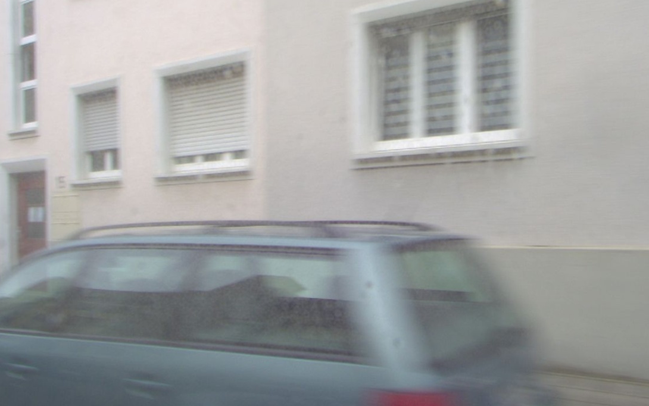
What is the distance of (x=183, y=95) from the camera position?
8795mm

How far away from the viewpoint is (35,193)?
12.2 m

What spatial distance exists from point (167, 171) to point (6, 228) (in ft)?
15.2

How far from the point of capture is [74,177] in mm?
9959

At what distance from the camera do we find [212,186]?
26.8 ft

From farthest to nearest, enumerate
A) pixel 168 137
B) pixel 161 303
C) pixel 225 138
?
pixel 168 137 > pixel 225 138 > pixel 161 303

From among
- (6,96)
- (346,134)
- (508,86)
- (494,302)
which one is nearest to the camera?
(494,302)

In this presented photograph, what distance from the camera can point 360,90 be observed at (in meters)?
6.41

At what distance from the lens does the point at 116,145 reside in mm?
9640

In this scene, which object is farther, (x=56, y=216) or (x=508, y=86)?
(x=56, y=216)

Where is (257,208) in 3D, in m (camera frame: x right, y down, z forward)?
(-0.88, 0.07, 7.71)

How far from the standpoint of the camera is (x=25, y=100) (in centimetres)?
1139

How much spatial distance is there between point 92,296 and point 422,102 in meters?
4.25

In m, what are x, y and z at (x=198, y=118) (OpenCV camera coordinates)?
(-1.82, -1.17, 8.62)

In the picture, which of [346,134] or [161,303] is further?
[346,134]

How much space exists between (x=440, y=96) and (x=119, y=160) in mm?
5323

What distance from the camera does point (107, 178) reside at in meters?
9.54

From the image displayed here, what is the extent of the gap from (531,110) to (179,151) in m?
5.34

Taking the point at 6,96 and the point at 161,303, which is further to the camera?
the point at 6,96

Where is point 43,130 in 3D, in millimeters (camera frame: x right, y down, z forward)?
(-5027, -1231, 10762)

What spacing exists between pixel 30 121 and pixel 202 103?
5440mm

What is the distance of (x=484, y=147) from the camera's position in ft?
19.1

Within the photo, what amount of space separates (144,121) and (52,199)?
8.60 feet
